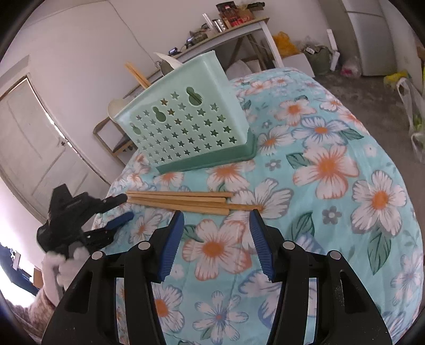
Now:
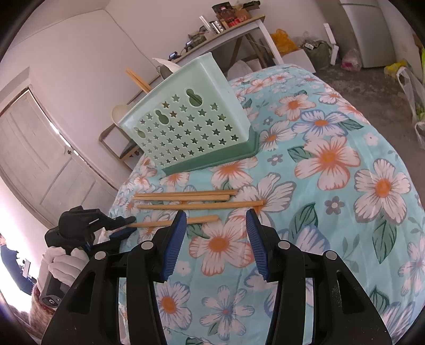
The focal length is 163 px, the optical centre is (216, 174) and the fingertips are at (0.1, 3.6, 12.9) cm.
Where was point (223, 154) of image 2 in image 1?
[220, 156]
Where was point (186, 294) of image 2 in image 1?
[179, 298]
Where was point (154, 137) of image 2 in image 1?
[149, 135]
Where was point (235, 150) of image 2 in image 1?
[232, 152]
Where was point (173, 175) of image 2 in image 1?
[167, 174]
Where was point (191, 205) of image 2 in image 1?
[185, 207]
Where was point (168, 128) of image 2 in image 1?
[164, 125]
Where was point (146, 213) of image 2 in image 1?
[139, 212]
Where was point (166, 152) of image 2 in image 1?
[161, 150]
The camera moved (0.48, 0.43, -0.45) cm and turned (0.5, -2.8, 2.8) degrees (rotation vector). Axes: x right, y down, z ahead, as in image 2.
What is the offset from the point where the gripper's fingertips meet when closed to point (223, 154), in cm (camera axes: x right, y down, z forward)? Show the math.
Match in image 1: (220, 156)
Lens distortion: small
With the camera's turn undone = (220, 156) rotated by (-0.5, 2.8, -2.8) degrees = (227, 157)
Parallax in x = 227 − 223 = 4 px, too small to triangulate
Depth ≈ 22.7 cm
Right of the camera = (x − centre x) × depth ÷ focal length = (223 − 216) × 22.7 ÷ 163 = 1.0 cm
Down from the camera = (y − centre y) × depth ÷ focal length = (154 − 174) × 22.7 ÷ 163 = -2.8 cm
Offset = (right, down, depth) − fingertips = (1.0, -2.8, 22.7) − (0.1, 3.6, 12.9) = (0.9, -6.4, 9.8) cm
Would closing now pinch that exact spot? no
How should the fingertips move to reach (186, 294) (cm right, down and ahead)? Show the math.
Match in image 1: (179, 298)
Lens distortion: too large to triangulate
Depth ≈ 12.4 cm
Right of the camera ≈ -2.9 cm
Down from the camera ≈ 11.5 cm
Offset = (right, down, depth) − fingertips = (-2.9, 11.5, 12.4) − (0.1, 3.6, 12.9) = (-3.0, 7.9, -0.5) cm
Would closing now pinch that exact spot? no
